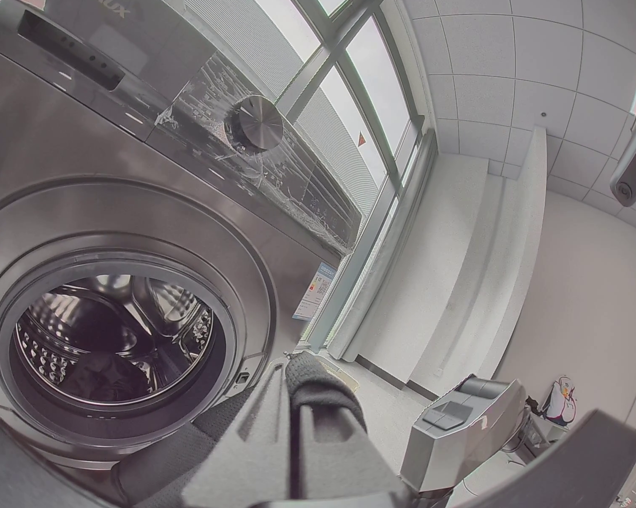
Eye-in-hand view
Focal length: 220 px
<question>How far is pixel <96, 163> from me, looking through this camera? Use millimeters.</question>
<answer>110 millimeters</answer>
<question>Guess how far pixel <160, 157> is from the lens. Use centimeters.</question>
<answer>14.8 centimeters</answer>
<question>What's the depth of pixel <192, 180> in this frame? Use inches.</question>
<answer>7.0 inches</answer>
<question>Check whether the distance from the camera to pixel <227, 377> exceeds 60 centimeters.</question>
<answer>no</answer>
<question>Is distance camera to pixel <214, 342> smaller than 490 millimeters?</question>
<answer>yes</answer>
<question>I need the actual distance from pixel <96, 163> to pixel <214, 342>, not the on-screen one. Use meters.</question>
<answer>0.312 meters</answer>
